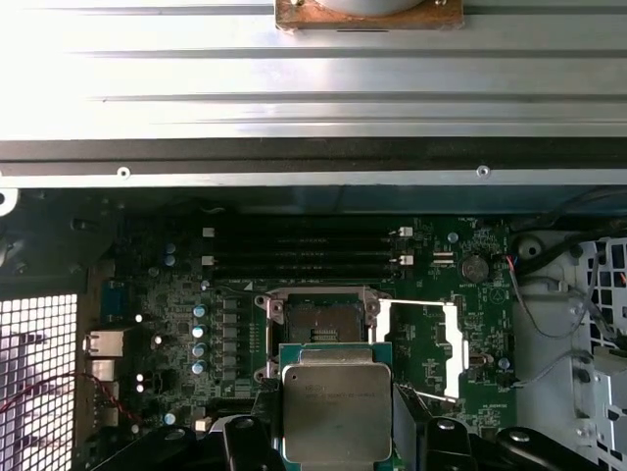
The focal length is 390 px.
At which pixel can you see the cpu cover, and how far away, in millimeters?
(421, 307), 291 millimeters

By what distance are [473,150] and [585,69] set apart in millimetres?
268

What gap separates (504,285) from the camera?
0.961 ft

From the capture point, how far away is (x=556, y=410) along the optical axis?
0.30 metres

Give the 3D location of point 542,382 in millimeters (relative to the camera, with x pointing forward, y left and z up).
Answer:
(301, -180, -112)

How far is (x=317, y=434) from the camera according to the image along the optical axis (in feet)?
0.47

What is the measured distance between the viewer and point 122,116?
0.32m

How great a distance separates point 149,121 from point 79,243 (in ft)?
0.47

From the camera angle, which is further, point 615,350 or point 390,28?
point 390,28

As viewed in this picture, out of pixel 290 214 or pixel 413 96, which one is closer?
pixel 290 214

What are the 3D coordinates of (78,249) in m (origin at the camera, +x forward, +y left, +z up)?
(0.221, 0.135, -0.006)

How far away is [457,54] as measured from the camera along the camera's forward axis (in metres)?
0.33

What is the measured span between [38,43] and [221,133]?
0.18 metres

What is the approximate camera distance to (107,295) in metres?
0.28

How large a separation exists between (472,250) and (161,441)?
25.7cm

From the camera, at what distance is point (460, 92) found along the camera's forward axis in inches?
12.72

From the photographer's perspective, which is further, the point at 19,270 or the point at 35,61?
the point at 35,61

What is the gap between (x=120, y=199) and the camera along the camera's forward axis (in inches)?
9.23
